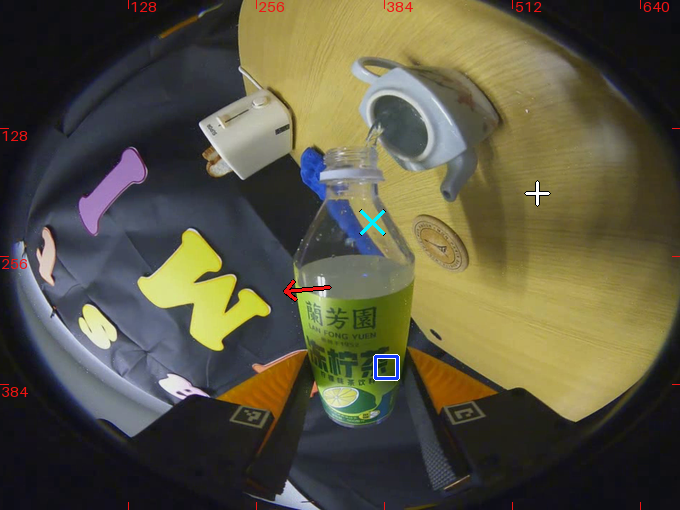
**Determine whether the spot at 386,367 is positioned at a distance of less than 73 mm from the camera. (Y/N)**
N.

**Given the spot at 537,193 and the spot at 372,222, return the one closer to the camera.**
From the camera's viewpoint, the closer of the spot at 537,193 and the spot at 372,222 is the spot at 372,222.

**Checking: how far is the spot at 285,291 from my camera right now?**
The scene depth at the spot at 285,291 is 585 mm.

